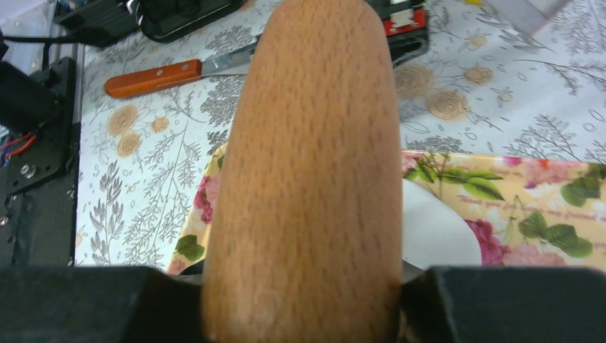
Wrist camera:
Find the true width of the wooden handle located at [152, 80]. 2.5 centimetres
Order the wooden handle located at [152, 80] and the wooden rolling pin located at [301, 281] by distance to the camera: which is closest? the wooden rolling pin
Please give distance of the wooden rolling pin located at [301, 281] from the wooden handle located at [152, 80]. 35.6 centimetres
